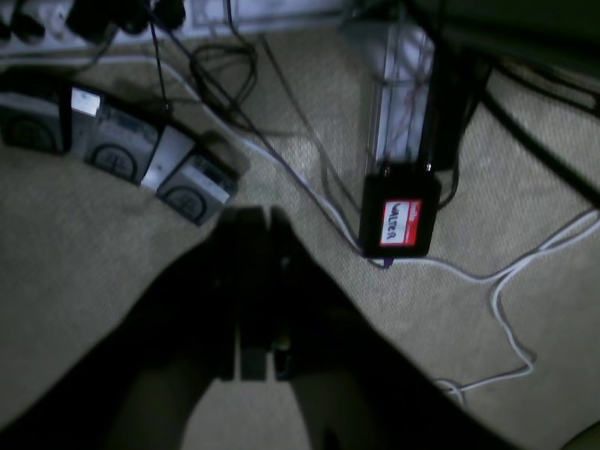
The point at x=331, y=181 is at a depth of 63 centimeters.
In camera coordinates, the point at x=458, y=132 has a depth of 54 centimeters.
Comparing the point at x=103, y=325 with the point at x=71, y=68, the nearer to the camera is the point at x=71, y=68.
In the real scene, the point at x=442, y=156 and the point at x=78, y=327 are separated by 72 centimeters, point to point.
